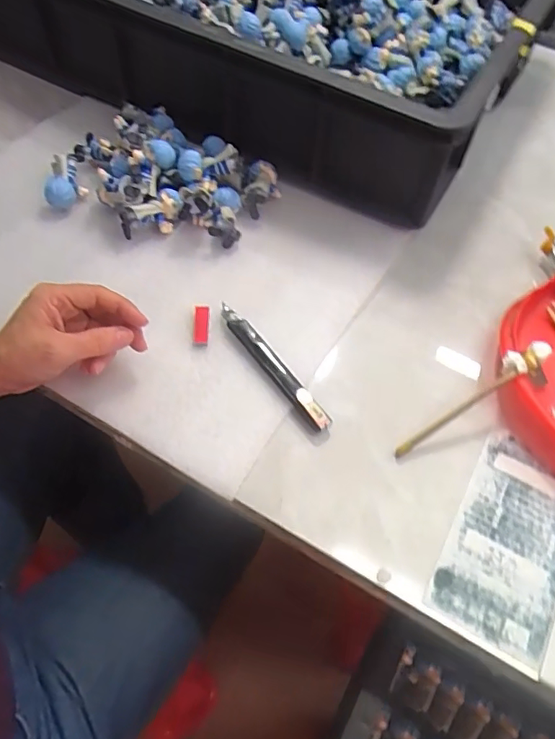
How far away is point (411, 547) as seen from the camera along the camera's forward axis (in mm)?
380

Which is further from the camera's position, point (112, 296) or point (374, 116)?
point (374, 116)

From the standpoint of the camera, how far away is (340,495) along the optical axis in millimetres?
398

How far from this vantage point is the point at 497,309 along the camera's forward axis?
1.625 feet

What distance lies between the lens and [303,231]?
21.47 inches

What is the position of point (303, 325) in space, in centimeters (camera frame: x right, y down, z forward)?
(2.3, -3.9, 47.7)

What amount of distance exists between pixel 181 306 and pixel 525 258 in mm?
337

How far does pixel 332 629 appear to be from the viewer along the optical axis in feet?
3.372

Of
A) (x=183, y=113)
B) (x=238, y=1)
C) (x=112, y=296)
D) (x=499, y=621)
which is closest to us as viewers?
(x=499, y=621)

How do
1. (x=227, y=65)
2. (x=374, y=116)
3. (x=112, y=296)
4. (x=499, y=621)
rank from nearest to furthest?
(x=499, y=621) < (x=112, y=296) < (x=374, y=116) < (x=227, y=65)

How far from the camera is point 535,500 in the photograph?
15.82 inches

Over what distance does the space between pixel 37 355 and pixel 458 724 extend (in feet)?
1.680

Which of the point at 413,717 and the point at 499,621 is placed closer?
the point at 499,621

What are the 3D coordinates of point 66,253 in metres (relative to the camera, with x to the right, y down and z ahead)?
(-0.201, -0.111, 0.518)

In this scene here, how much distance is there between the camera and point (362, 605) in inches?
40.47

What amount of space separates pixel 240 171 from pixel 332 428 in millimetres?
271

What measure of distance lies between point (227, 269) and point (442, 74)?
0.339 meters

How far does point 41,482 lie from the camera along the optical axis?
0.659m

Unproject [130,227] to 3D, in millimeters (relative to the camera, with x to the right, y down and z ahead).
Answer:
(-139, -134, 515)

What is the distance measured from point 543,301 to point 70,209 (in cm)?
45.4

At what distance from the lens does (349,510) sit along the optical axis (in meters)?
0.393

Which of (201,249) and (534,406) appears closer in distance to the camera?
(534,406)

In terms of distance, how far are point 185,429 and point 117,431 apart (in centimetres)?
5.2
